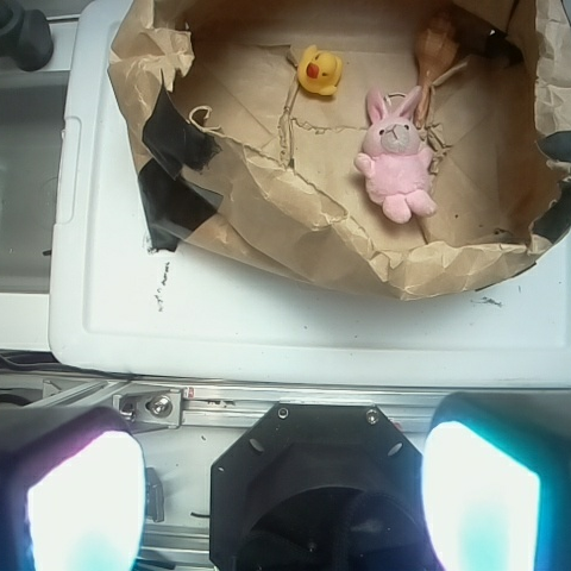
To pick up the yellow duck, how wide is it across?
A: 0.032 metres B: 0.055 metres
A
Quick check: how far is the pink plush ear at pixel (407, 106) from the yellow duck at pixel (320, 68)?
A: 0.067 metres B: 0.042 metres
A
